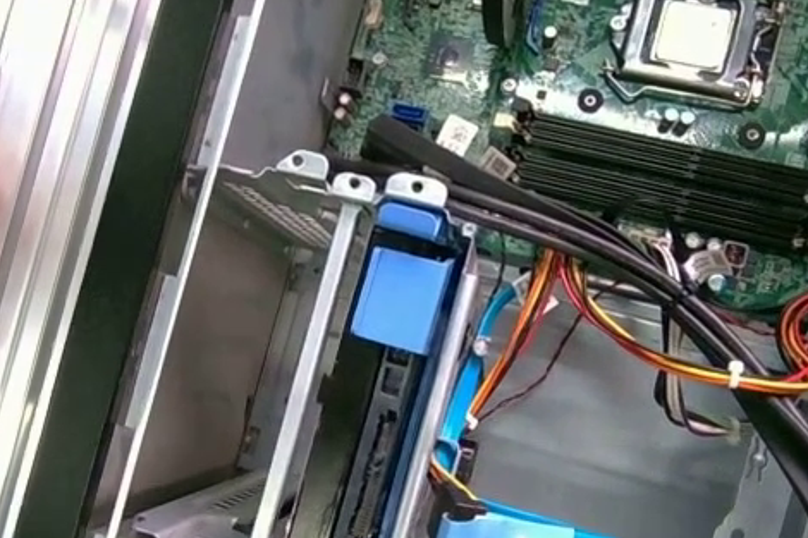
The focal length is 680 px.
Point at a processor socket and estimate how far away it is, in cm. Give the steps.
Location: (685, 40)
Endpoints: (612, 36), (770, 59)
Apparent size = sqrt((770 - 612)**2 + (59 - 36)**2) = 160 px
True size ~ 7.2 cm
Depth = focal length * true size / apparent size = 680 * 7.2 / 160 = 30.6 cm
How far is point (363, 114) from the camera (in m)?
0.340
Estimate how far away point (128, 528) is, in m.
0.197
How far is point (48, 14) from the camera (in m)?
0.392
